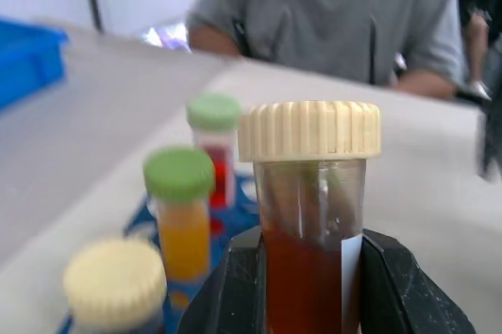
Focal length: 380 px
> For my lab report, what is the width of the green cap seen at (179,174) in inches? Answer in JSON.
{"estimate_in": 1.3}
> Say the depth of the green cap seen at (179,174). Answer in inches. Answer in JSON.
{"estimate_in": 7.0}
